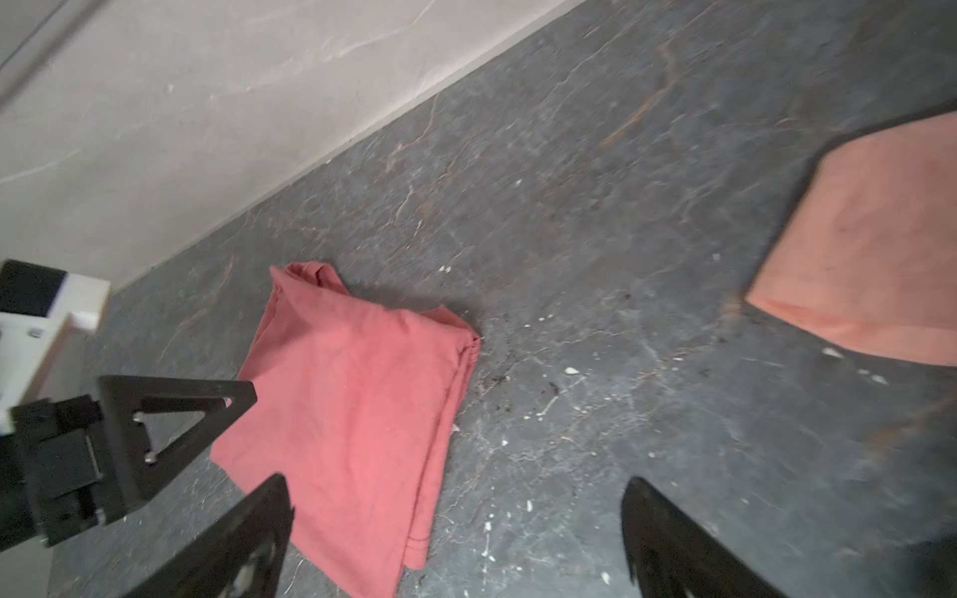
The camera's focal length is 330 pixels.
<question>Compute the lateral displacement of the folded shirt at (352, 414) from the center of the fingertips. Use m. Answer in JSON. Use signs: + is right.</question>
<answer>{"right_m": -0.094}</answer>
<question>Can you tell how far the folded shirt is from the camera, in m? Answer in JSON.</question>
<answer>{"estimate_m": 0.308}</answer>
